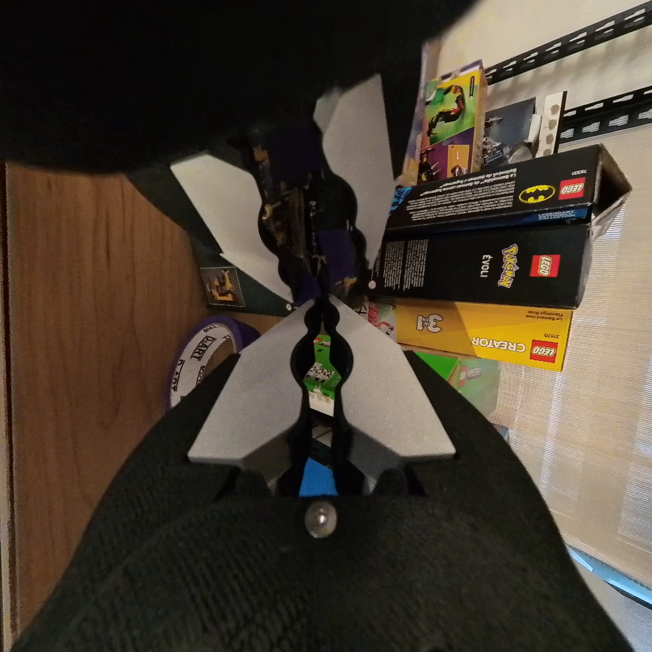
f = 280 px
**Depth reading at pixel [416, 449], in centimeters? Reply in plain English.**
Its depth is about 6.6 centimetres.

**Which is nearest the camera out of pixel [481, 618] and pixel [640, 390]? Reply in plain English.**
It's pixel [481, 618].

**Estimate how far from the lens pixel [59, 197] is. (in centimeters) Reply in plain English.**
Roughly 17.7 centimetres from the viewpoint.

